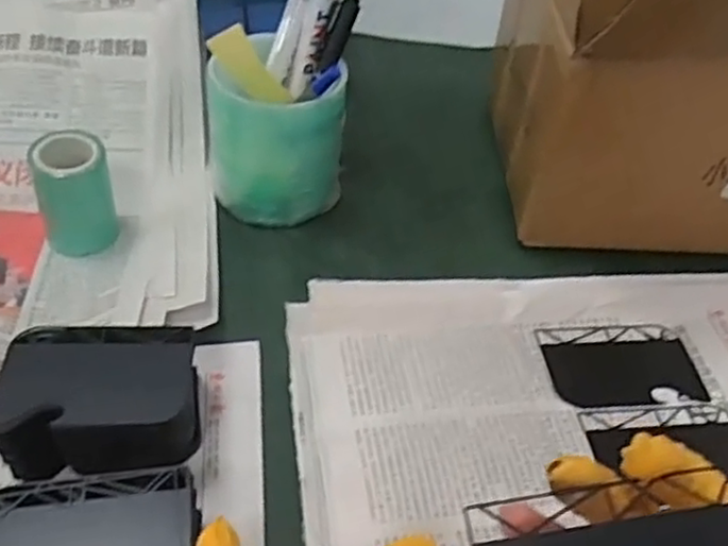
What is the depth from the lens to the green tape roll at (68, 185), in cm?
42.9
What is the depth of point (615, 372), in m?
0.408
